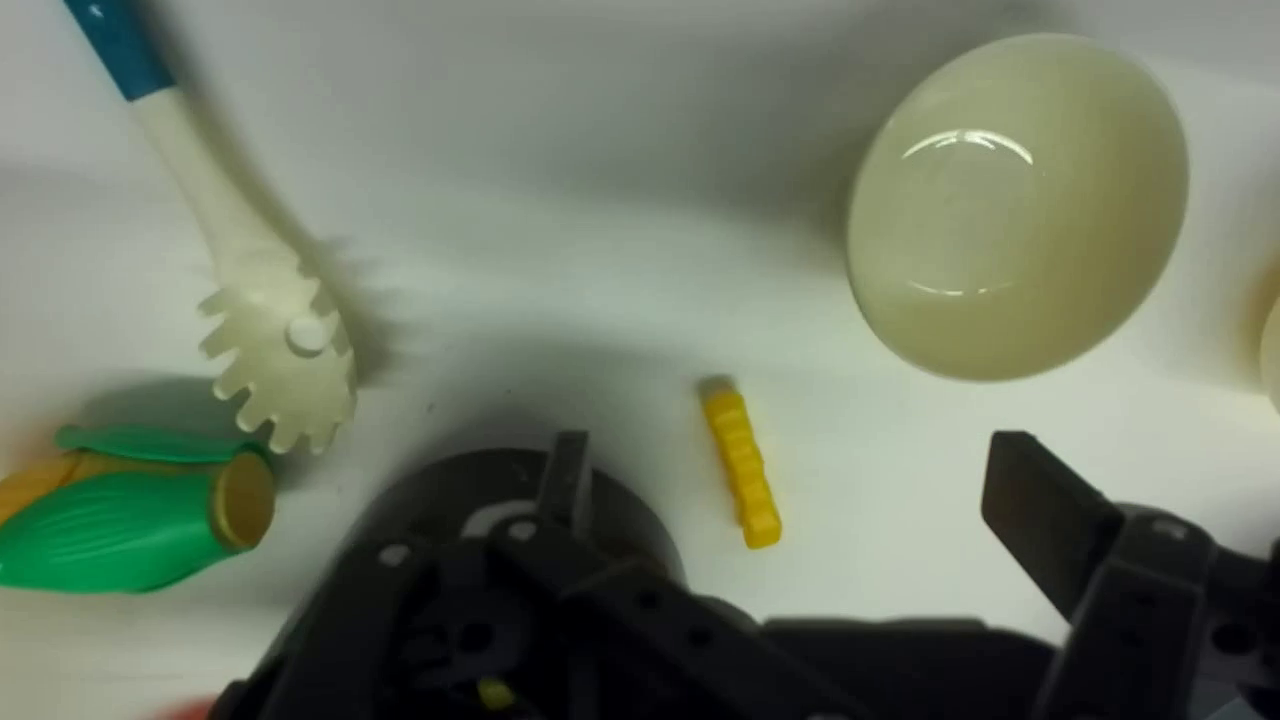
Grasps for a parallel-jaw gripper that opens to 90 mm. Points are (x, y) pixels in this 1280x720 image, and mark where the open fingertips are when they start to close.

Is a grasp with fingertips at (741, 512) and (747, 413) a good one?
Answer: No

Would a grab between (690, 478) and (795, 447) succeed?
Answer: Yes

